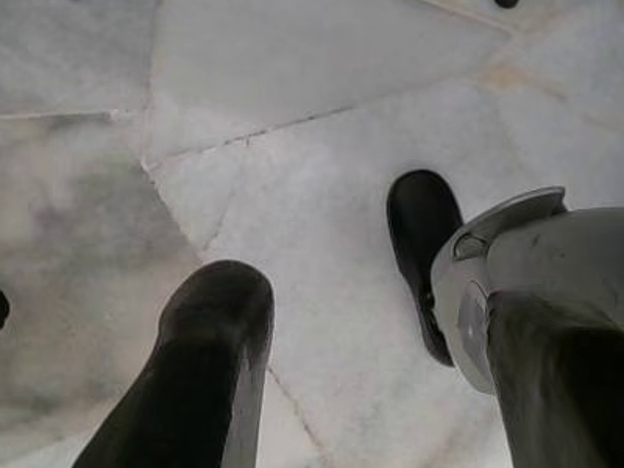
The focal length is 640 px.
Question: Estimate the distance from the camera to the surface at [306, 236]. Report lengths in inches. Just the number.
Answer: 24.3

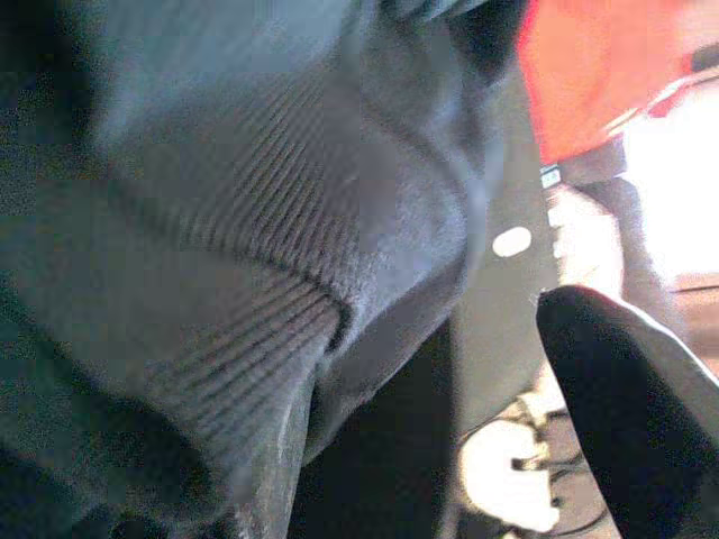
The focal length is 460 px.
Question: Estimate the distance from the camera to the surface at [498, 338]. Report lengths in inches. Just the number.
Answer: 16.1

